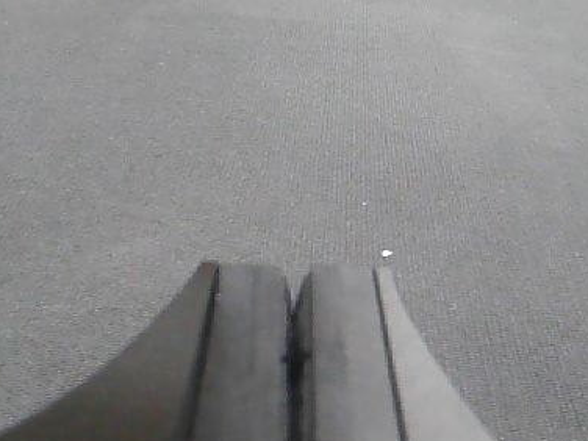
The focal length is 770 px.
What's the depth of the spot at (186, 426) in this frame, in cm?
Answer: 8.4 cm.
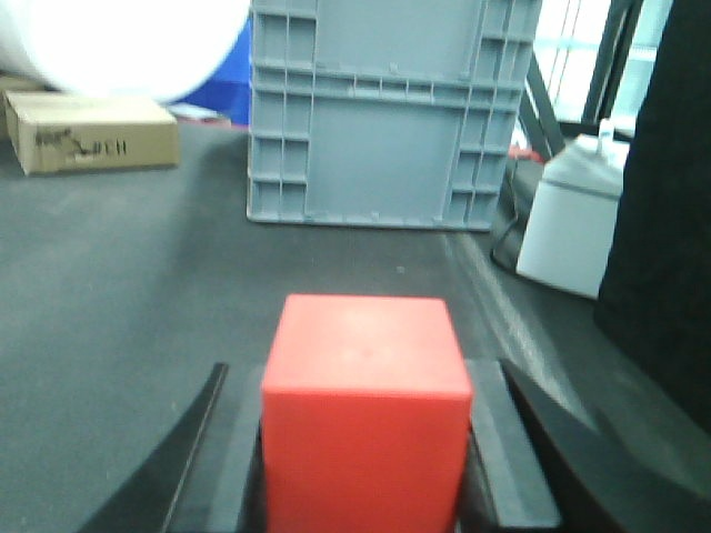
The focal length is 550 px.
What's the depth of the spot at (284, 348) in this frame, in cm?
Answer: 9.3 cm.
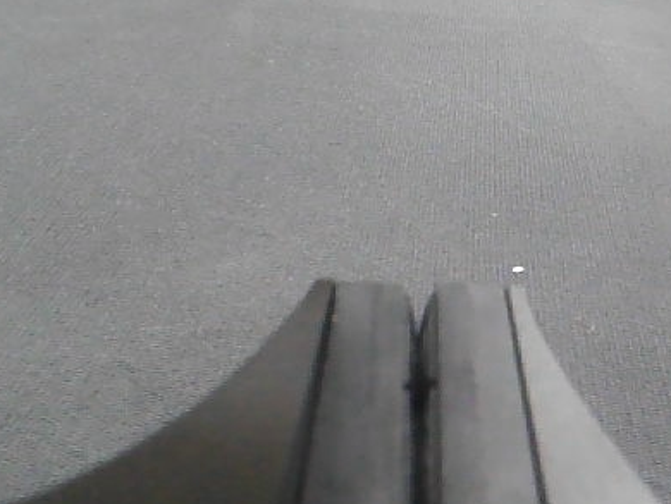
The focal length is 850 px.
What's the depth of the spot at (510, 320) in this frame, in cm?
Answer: 11.3 cm.
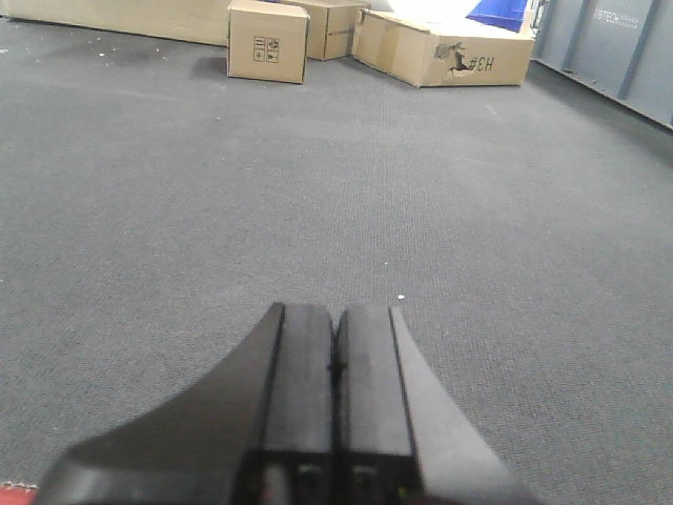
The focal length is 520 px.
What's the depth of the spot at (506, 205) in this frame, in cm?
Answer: 50.7 cm.
